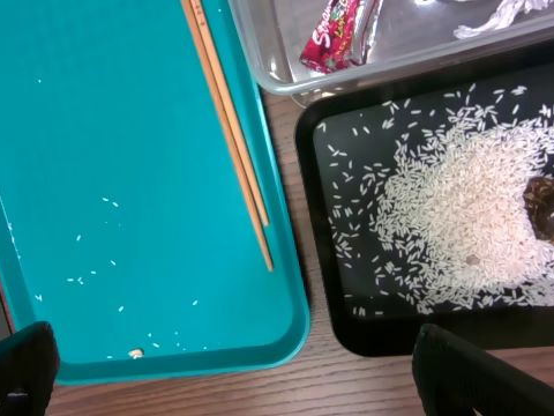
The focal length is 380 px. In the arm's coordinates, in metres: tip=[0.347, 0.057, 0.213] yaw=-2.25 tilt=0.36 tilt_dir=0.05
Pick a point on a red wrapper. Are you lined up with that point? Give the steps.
Red wrapper: pixel (327, 57)
Going straight down, the gripper lands at: (299, 208)
Error right in the picture ≈ 0.017 m
Error up in the picture ≈ 0.111 m
Picture right, in the arm's axes = (cos(yaw), sin(yaw)) = (cos(-2.25), sin(-2.25)) = (-0.628, -0.778)
Picture up, in the arm's axes = (-sin(yaw), cos(yaw)) = (0.778, -0.628)
Move = error right × picture right + error up × picture up = 0.017 × (-0.628, -0.778) + 0.111 × (0.778, -0.628) = (0.076, -0.083) m
Target = tip + move = (0.347, 0.057) + (0.076, -0.083) = (0.423, -0.026) m
Length of the move = √(0.076² + (-0.083)²) = 0.113 m
Lined up (within 0.02 m)? 0.113 ≥ 0.02, so no
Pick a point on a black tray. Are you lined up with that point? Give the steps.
Black tray: pixel (499, 327)
Going straight down, the gripper lands at: (299, 208)
Error right in the picture ≈ 0.147 m
Error up in the picture ≈ -0.078 m
Picture right, in the arm's axes = (cos(yaw), sin(yaw)) = (cos(-2.25), sin(-2.25)) = (-0.628, -0.778)
Picture up, in the arm's axes = (-sin(yaw), cos(yaw)) = (0.778, -0.628)
Move = error right × picture right + error up × picture up = 0.147 × (-0.628, -0.778) + (-0.078) × (0.778, -0.628) = (-0.153, -0.065) m
Target = tip + move = (0.347, 0.057) + (-0.153, -0.065) = (0.194, -0.008) m
Length of the move = √((-0.153)² + (-0.065)²) = 0.166 m
Lined up (within 0.02 m)? 0.166 ≥ 0.02, so no
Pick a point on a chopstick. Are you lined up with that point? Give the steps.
Chopstick: pixel (199, 28)
Going straight down, the gripper lands at: (299, 208)
Error right in the picture ≈ -0.084 m
Error up in the picture ≈ 0.142 m
Picture right, in the arm's axes = (cos(yaw), sin(yaw)) = (cos(-2.25), sin(-2.25)) = (-0.628, -0.778)
Picture up, in the arm's axes = (-sin(yaw), cos(yaw)) = (0.778, -0.628)
Move = error right × picture right + error up × picture up = -0.084 × (-0.628, -0.778) + 0.142 × (0.778, -0.628) = (0.163, -0.024) m
Target = tip + move = (0.347, 0.057) + (0.163, -0.024) = (0.510, 0.033) m
Length of the move = √(0.163² + (-0.024)²) = 0.165 m
Lined up (within 0.02 m)? 0.165 ≥ 0.02, so no
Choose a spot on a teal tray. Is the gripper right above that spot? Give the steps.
Teal tray: pixel (70, 79)
Going straight down, the gripper lands at: (299, 208)
Error right in the picture ≈ -0.209 m
Error up in the picture ≈ 0.108 m
Picture right, in the arm's axes = (cos(yaw), sin(yaw)) = (cos(-2.25), sin(-2.25)) = (-0.628, -0.778)
Picture up, in the arm's axes = (-sin(yaw), cos(yaw)) = (0.778, -0.628)
Move = error right × picture right + error up × picture up = -0.209 × (-0.628, -0.778) + 0.108 × (0.778, -0.628) = (0.215, 0.095) m
Target = tip + move = (0.347, 0.057) + (0.215, 0.095) = (0.562, 0.152) m
Length of the move = √(0.215² + 0.095²) = 0.235 m
Lined up (within 0.02 m)? 0.235 ≥ 0.02, so no
